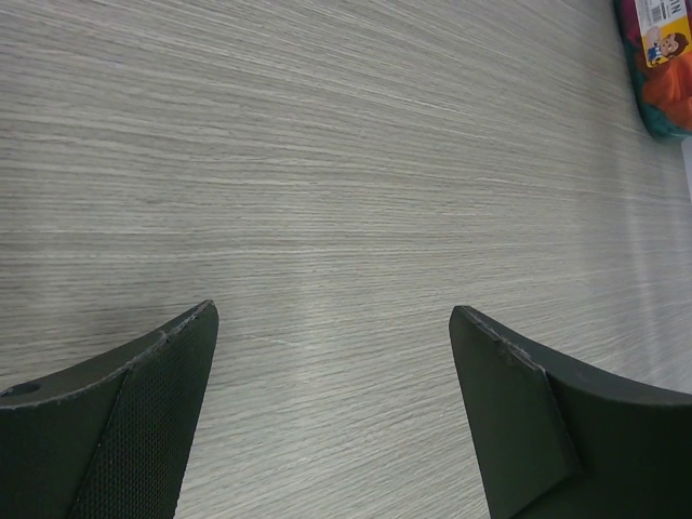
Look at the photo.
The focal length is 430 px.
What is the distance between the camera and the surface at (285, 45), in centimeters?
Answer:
24.2 cm.
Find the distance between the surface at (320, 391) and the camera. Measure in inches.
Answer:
8.9 in.
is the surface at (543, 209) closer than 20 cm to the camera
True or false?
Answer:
False.
